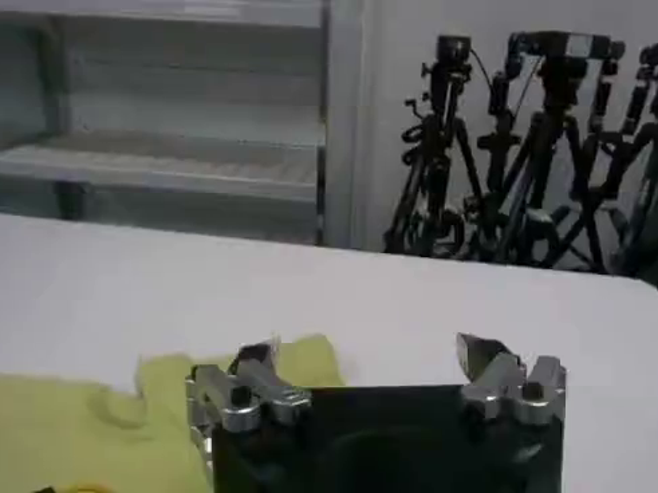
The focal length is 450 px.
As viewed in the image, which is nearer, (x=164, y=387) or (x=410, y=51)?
(x=164, y=387)

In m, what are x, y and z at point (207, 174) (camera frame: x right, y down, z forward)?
(-0.282, -0.166, 1.060)

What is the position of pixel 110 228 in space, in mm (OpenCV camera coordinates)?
(-285, -23, 601)

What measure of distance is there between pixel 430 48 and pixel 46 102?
3.856ft

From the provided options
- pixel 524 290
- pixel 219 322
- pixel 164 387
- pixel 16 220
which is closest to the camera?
pixel 164 387

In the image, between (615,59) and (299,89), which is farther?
(299,89)

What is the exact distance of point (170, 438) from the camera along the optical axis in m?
0.284

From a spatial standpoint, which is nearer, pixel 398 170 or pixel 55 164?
pixel 55 164

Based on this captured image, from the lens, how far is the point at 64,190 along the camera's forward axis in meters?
1.494

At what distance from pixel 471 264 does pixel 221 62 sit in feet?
3.544

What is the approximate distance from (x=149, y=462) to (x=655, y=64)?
128.6cm

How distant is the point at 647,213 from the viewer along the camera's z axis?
3.228 feet

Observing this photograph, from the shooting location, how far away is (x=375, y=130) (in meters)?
1.441

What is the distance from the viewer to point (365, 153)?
1465 mm

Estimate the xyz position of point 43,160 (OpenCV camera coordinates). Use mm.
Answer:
(-708, -214, 1154)

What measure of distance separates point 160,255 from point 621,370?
0.481m

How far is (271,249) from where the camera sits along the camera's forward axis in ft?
1.808

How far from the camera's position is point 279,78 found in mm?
1299

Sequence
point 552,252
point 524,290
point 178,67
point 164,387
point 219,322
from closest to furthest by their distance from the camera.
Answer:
1. point 164,387
2. point 219,322
3. point 524,290
4. point 552,252
5. point 178,67

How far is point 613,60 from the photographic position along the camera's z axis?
102.6cm

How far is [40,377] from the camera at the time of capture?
33.8 cm

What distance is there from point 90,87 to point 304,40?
0.690 m

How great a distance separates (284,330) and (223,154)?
3.032 ft
